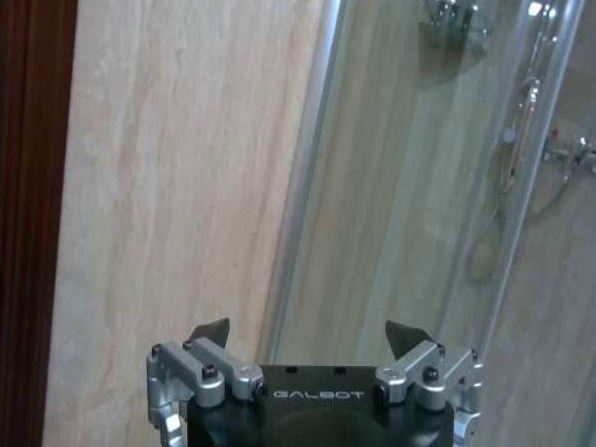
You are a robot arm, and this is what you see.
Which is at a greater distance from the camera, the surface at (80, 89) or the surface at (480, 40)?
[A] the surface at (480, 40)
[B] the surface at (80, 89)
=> A
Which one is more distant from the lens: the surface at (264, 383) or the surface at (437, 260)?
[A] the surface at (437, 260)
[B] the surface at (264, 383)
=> A
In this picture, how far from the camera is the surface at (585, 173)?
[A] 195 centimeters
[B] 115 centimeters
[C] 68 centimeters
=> B
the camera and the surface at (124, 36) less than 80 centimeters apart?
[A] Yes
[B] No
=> A
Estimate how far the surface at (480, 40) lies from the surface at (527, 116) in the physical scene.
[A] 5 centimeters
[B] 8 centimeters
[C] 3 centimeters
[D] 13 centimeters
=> D
